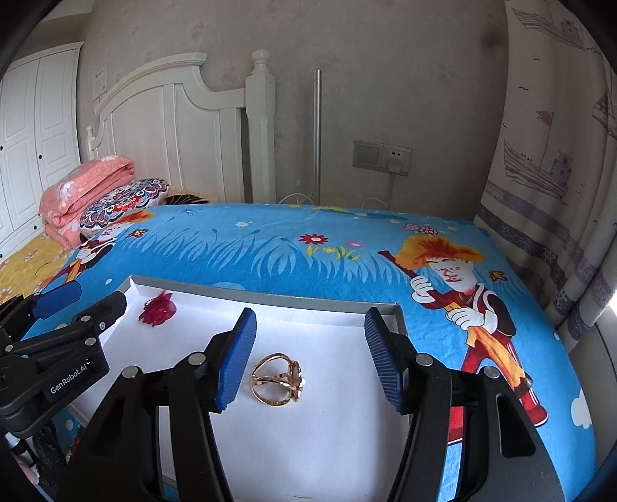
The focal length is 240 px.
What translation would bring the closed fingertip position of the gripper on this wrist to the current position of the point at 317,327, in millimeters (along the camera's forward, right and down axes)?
(80, 5, 29)

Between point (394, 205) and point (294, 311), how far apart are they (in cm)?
62.0

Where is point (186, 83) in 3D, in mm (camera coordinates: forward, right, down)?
(639, -475, -658)

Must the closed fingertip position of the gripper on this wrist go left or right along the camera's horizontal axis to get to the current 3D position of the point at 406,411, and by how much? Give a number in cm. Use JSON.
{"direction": "right", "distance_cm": 3.0}

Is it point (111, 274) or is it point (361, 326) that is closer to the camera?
point (361, 326)

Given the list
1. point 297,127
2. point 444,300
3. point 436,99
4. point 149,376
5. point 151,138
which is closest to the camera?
point 149,376

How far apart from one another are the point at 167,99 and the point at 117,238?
0.734 meters

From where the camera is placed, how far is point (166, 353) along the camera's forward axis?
0.569 feet

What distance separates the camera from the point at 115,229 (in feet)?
1.207

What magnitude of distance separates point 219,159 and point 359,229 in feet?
2.143

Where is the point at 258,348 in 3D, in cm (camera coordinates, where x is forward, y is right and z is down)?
(18.8, -4.4, 7.9)

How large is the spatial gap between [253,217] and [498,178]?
0.515 m

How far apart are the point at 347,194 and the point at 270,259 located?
0.520 metres

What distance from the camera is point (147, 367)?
158 mm

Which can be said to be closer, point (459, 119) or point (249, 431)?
point (249, 431)

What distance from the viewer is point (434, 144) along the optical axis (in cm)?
57.8

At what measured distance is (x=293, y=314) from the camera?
209 mm

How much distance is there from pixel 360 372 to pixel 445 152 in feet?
2.215

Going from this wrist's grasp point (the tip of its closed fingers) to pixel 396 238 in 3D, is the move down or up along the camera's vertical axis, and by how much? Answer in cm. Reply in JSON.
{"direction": "up", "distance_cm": 6.3}

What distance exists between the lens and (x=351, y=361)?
0.179 m

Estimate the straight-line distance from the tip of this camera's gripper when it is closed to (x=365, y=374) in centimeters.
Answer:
8.2

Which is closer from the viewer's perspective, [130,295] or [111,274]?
[130,295]

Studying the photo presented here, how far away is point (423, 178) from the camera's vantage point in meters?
0.645

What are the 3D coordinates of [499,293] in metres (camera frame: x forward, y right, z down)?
(0.244, 0.256, 0.052)

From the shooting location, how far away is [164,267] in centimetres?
28.6

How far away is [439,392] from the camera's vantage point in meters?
0.055

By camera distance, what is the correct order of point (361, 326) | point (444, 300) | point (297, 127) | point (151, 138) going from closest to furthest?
point (361, 326), point (444, 300), point (297, 127), point (151, 138)
